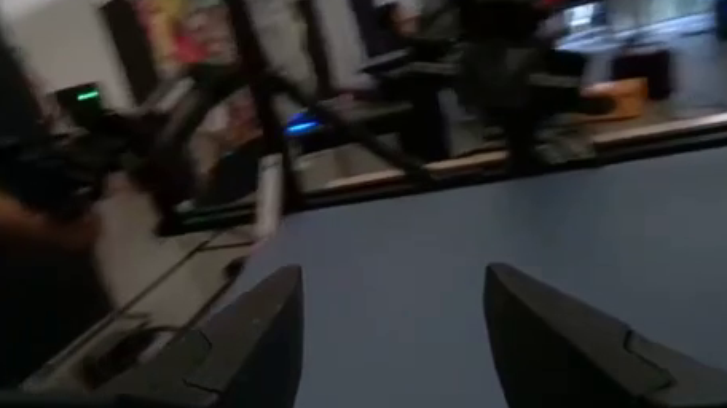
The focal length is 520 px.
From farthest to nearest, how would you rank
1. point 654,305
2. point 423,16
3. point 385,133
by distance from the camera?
point 385,133, point 423,16, point 654,305

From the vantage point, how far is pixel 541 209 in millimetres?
616

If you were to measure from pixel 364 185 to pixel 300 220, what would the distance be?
0.409ft

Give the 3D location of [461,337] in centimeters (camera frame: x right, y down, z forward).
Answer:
(7.9, 10.8, 42.6)

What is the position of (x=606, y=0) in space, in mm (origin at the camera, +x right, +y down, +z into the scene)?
(2001, -1679, 4317)

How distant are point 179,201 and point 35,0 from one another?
4.332m

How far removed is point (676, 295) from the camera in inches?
16.06

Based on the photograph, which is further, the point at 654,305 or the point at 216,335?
the point at 654,305

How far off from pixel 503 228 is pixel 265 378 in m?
0.543

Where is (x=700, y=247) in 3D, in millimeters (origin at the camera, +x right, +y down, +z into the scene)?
(293, 38, 461)

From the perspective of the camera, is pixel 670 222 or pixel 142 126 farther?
pixel 142 126

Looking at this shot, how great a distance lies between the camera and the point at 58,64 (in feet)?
13.414

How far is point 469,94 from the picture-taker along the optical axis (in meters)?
0.523

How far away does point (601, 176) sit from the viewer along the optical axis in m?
0.666

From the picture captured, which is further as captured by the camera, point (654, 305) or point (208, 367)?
point (654, 305)

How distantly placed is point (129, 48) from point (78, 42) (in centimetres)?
134.8

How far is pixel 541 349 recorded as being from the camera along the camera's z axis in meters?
0.084

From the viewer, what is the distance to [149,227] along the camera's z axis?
922 millimetres

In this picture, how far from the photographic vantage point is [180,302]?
2.048ft

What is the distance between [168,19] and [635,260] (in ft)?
11.994

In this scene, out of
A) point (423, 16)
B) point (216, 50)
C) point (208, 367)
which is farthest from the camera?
point (216, 50)

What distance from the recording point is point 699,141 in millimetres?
675

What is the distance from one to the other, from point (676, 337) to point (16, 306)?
2453 mm
